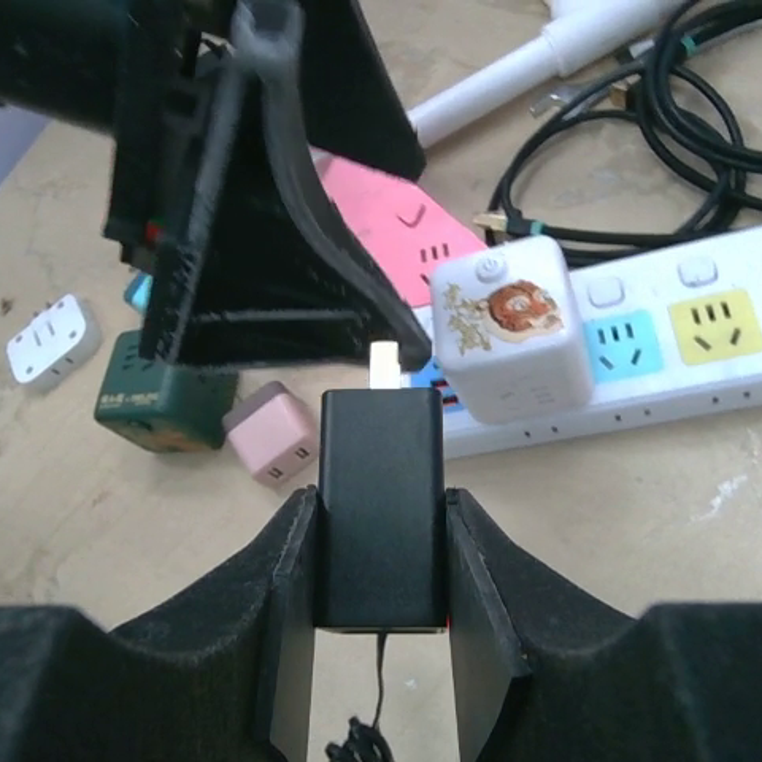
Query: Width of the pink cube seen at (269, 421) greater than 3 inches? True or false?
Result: False
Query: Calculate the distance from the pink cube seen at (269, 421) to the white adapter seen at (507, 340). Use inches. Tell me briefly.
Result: About 6.2 inches, straight-line.
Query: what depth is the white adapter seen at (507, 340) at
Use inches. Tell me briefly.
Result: 10.5 inches or so.
